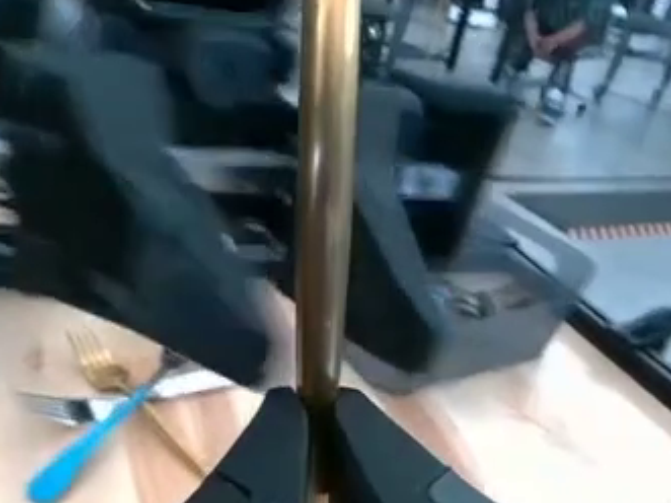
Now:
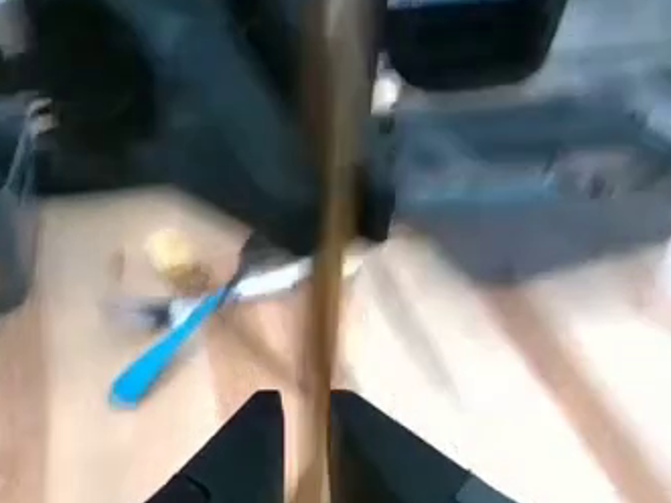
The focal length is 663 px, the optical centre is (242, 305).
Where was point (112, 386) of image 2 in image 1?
[31, 480]
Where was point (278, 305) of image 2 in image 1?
[196, 407]
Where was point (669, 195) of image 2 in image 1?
[540, 316]
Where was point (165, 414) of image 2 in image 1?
out of view
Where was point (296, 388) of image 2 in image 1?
hidden
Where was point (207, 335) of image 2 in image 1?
[127, 433]
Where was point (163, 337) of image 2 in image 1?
[84, 433]
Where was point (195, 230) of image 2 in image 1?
[115, 330]
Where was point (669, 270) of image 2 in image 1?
[541, 382]
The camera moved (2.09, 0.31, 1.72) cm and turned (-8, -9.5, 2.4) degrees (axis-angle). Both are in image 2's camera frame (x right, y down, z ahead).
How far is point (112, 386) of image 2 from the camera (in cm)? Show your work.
Same point in image 1: (31, 480)
Lens distortion: small
Corrected for the turn = (31, 480) rotated by (8, 9.5, -2.4) degrees = (156, 385)
Shift in x = 156 - 112 = 44 px
Pixels from centre = 156 - 242 = -86 px
Depth = (focal length * move right - pixels from centre * move ahead) / shift = (663 * 2.09 - (-86) * 1.72) / 44 = (1385.67 - (-147.92)) / 44 = 1533.59 / 44 = 34.9 cm
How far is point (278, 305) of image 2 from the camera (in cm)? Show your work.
Same point in image 1: (196, 407)
Lens distortion: small
Corrected for the turn = (196, 407) rotated by (8, 9.5, -2.4) degrees = (309, 313)
Shift in x = 309 - 278 = 31 px
Pixels from centre = 309 - 242 = 67 px
Depth = (focal length * move right - pixels from centre * move ahead) / shift = (663 * 2.09 - 67 * 1.72) / 31 = (1385.67 - 115.24) / 31 = 1270.43 / 31 = 41.0 cm
